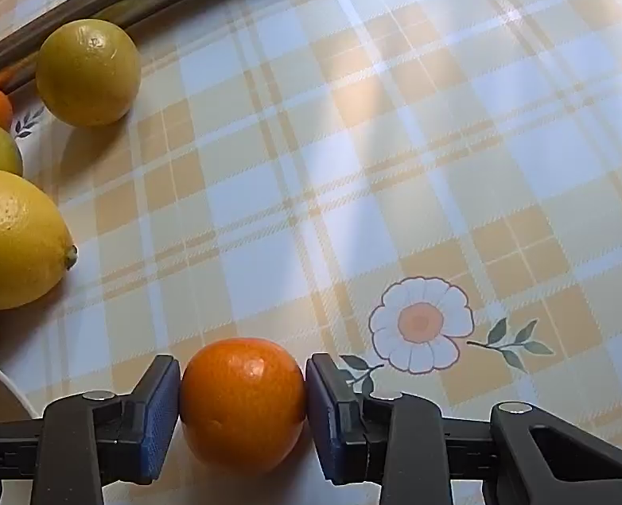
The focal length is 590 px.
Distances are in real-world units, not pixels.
Input: Distance of the point at (523, 379) relative to the point at (27, 437)?
Output: 12.8 centimetres
Input: From the camera, how far is the point at (182, 366)?
Output: 19.0 centimetres
Input: How much farther away does the point at (198, 397) sit than the point at (27, 437)?
Output: 4.6 centimetres
Input: 30 centimetres — is the point at (226, 170) closer than that to the camera? (yes/no)
Output: yes
